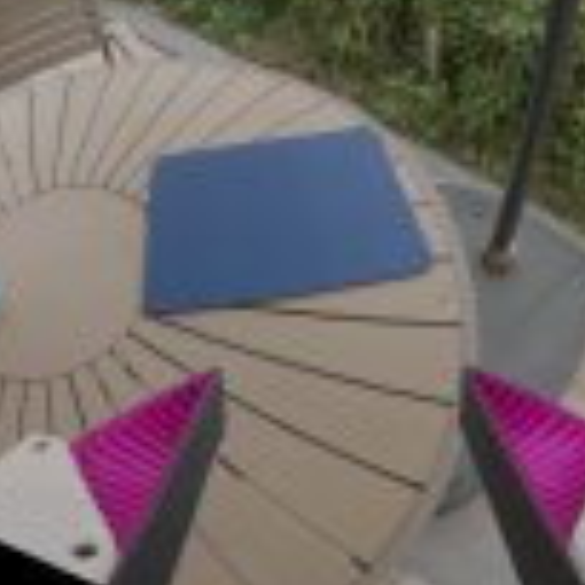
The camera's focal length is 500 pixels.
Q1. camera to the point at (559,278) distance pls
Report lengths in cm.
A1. 114.7 cm

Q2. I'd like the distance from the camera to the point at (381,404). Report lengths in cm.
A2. 36.6 cm

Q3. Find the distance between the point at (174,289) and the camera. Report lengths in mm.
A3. 431 mm

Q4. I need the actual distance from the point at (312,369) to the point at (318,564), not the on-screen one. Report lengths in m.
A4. 0.153 m

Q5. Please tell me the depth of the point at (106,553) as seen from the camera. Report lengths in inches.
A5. 3.0 in

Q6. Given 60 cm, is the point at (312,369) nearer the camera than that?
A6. yes

